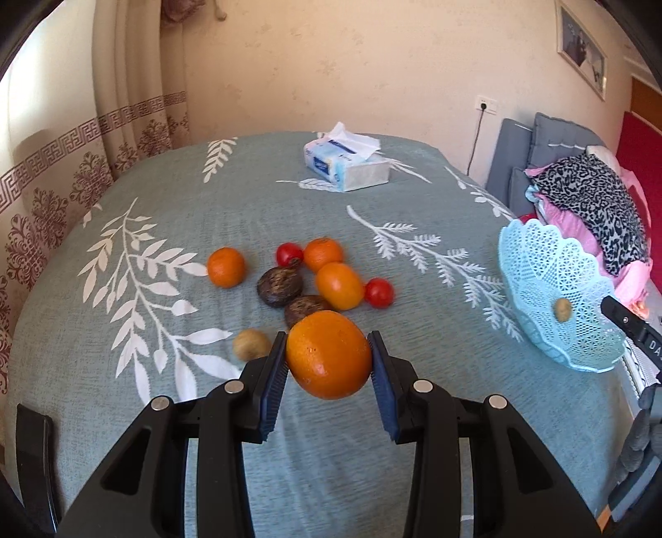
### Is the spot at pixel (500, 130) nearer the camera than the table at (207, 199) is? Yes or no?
No.

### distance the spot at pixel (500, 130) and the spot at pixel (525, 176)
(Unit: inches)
About 13.2 in.

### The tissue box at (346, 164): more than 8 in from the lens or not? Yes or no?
Yes.

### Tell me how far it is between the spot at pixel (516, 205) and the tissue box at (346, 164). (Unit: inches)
About 55.1 in.

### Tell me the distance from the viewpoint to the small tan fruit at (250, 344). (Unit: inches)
About 6.7 in.

